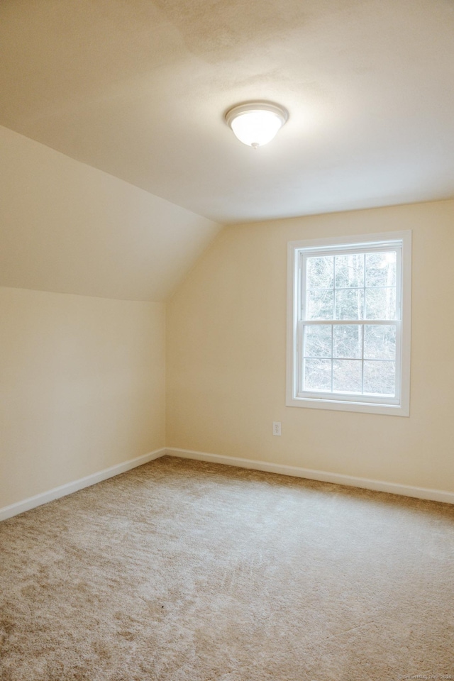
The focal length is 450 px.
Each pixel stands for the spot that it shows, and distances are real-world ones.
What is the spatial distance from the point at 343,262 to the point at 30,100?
279 cm

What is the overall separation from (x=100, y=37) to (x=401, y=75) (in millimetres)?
1183

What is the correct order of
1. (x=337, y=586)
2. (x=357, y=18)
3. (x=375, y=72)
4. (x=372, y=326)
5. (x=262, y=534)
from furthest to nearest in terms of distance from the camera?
(x=372, y=326), (x=262, y=534), (x=337, y=586), (x=375, y=72), (x=357, y=18)

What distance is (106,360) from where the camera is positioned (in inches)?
159

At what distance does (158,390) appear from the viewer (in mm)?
4719

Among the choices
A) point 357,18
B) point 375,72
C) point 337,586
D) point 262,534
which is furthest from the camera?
point 262,534

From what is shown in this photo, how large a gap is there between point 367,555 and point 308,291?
2.29 metres

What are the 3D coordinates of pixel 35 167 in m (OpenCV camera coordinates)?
(-1.09, -0.99, 2.57)

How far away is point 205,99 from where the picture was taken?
2.01 m

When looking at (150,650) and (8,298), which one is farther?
(8,298)

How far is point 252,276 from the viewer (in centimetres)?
431

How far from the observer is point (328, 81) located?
1.87 meters

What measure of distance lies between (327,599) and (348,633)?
0.83 feet

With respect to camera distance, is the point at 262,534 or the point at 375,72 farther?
the point at 262,534

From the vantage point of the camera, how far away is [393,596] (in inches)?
88.4

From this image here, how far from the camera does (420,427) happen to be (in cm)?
361

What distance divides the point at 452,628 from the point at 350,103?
2.41 metres

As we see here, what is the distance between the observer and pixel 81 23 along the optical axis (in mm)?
1522

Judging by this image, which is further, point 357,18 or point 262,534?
point 262,534

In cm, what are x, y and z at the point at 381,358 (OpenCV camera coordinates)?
(132, 15, 384)

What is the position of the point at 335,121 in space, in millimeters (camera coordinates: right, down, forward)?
(541, -1088, 2230)

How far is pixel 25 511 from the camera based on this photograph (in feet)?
10.6

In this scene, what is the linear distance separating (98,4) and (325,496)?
3.40 meters
